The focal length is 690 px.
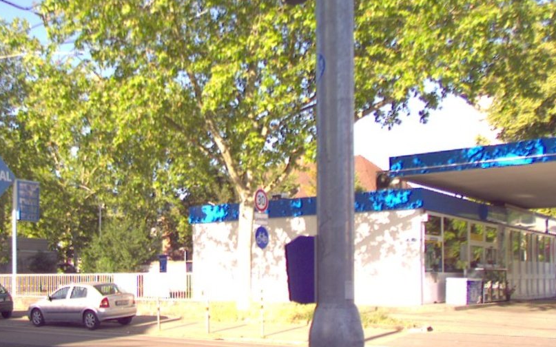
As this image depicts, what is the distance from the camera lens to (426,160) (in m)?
23.9

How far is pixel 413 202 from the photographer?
24024mm

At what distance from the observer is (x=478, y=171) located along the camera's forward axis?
2425 centimetres

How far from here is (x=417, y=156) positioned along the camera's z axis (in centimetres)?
2405

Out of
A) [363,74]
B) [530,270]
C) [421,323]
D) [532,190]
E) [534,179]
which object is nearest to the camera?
[363,74]

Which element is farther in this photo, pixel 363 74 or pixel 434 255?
pixel 434 255

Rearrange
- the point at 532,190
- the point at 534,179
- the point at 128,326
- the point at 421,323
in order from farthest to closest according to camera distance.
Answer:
the point at 532,190 → the point at 534,179 → the point at 128,326 → the point at 421,323

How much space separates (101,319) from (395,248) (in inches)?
405

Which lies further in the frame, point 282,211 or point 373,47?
point 282,211

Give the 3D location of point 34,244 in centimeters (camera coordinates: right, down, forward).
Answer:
(-2035, 566, 5527)

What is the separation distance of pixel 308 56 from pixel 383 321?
1791 centimetres

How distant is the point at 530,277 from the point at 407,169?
15112 millimetres

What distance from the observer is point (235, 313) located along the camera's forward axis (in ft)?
69.2

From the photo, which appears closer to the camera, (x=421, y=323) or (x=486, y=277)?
(x=421, y=323)

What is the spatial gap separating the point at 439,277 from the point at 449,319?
4890 mm

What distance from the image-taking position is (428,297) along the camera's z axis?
24.1 metres

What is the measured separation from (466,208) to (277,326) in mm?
10977

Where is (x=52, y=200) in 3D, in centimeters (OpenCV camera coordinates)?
(-1998, 207, 5897)

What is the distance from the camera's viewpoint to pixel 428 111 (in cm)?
2225

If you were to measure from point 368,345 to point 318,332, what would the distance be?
250 centimetres

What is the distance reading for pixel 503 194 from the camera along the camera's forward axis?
30.8m

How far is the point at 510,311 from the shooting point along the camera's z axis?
2371 cm

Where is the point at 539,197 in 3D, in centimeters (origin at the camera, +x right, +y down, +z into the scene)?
(1112, 119, 3261)
